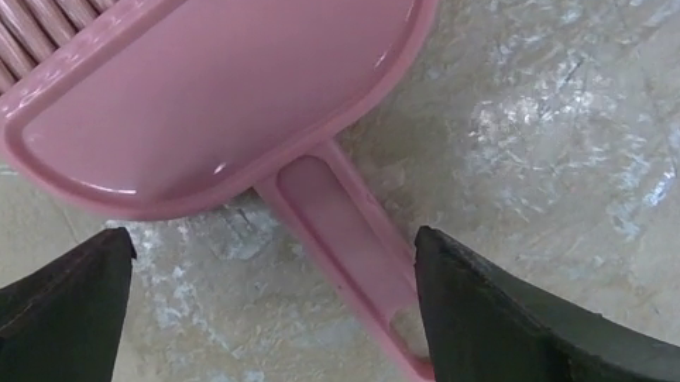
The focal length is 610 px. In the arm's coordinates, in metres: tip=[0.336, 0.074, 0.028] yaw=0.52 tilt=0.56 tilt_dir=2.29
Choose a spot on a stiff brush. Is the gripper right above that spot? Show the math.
Stiff brush: pixel (232, 89)
Where the gripper would land: (277, 249)
Gap right in the image ≈ -0.010 m
Gap up in the image ≈ 0.044 m
Image right, in the arm's axes = (cos(yaw), sin(yaw)) = (cos(0.52), sin(0.52)) = (0.868, 0.497)
Image up, in the arm's axes = (-sin(yaw), cos(yaw)) = (-0.497, 0.868)
Move = gap right · image right + gap up · image up = -0.010 · (0.868, 0.497) + 0.044 · (-0.497, 0.868) = (-0.031, 0.033) m
Target = tip + move = (0.336, 0.074) + (-0.031, 0.033) = (0.305, 0.107) m
Distance to move = √((-0.031)² + 0.033²) = 0.045 m
Lined up (within 0.02 m)? 0.045 ≥ 0.02, so no
